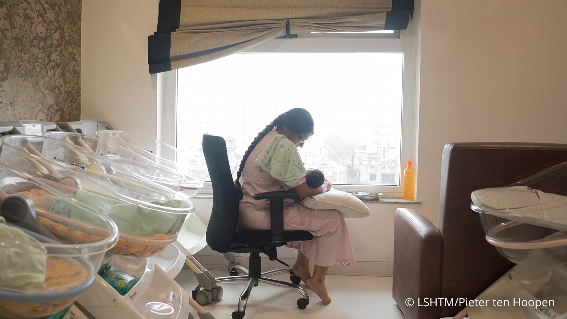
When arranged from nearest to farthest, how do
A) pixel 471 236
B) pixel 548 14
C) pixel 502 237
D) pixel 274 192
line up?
pixel 502 237, pixel 471 236, pixel 274 192, pixel 548 14

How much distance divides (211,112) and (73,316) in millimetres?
2155

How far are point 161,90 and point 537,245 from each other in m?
2.65

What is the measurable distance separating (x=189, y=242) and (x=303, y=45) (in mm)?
1696

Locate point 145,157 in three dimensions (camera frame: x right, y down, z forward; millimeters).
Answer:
(-862, -12, 2434)

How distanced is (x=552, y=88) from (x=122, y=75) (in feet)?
10.2

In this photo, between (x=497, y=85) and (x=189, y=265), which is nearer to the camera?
(x=189, y=265)

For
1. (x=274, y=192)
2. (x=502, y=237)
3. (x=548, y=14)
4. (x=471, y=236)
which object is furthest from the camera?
(x=548, y=14)

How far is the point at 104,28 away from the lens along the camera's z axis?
289cm

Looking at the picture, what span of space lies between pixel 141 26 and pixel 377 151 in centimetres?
202

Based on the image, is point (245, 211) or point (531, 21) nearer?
point (245, 211)

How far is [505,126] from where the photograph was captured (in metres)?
2.79

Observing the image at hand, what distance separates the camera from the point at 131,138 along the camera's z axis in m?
2.78

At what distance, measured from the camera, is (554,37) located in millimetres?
2744

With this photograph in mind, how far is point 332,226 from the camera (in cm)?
231

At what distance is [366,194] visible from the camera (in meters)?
2.89

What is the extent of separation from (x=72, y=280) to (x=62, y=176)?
1.71 ft

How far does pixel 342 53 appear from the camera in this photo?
305cm

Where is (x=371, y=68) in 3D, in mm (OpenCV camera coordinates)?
(691, -714, 3061)

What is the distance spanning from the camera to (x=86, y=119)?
9.70 feet

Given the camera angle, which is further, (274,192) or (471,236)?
(274,192)

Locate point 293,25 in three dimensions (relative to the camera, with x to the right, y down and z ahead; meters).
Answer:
(0.07, -0.98, 2.84)

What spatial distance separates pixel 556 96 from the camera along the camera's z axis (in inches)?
109
